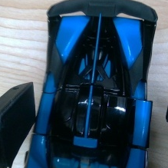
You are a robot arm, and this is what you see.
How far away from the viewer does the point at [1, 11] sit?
15.0 centimeters
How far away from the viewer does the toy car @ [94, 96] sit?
7.6 centimeters
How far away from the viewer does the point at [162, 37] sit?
13.3 centimeters
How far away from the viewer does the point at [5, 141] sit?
6.5 centimeters
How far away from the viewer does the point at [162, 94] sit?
12.0 centimeters
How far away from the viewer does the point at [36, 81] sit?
12.9 centimeters
